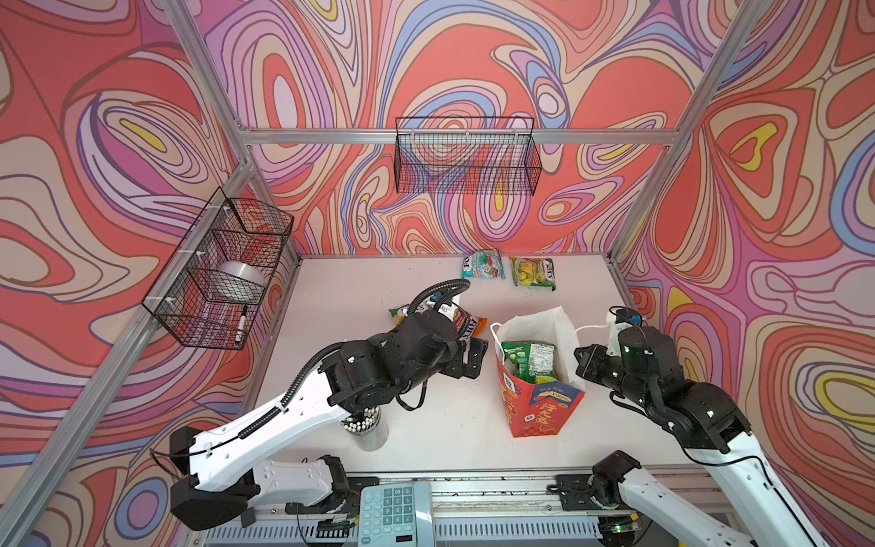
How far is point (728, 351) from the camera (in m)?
0.774
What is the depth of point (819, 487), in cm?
59.4
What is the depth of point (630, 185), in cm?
107.3
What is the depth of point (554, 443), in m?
0.829
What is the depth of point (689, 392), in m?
0.459
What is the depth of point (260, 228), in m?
1.015
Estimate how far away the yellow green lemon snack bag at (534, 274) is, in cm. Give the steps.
Edges: (512, 274), (555, 274)
Physical size ~ 14.5 cm
Size in the image = 555 - 512 = 43 px
Focal length ~ 330 px
Distance = focal length * physical size / size in the image = 330 * 14.5 / 43 = 111.3 cm
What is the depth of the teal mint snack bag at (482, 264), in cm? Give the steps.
Edges: (460, 264), (503, 264)
Physical size ~ 15.4 cm
Size in the image = 503 - 460 = 43 px
Distance = focal length * physical size / size in the image = 330 * 15.4 / 43 = 118.2 cm
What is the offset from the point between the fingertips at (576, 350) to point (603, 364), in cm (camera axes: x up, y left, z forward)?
-0.4, -0.2, -11.0
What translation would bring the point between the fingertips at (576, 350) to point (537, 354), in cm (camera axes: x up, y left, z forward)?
-2.9, 5.2, 10.1
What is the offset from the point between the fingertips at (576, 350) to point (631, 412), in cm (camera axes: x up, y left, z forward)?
-6.5, -1.7, -17.1
